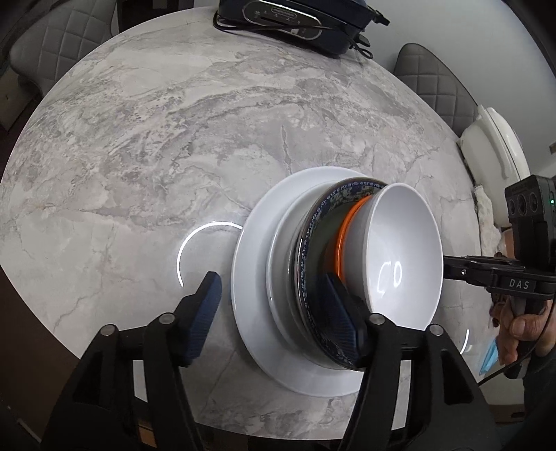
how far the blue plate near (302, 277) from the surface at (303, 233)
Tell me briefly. Around 0.027 m, point to point.
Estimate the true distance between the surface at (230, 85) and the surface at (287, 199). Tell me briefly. roughly 0.186 m
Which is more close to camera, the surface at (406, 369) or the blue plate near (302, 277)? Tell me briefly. The blue plate near (302, 277) is nearer.
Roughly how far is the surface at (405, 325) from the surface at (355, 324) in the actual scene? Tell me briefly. ~0.092 m
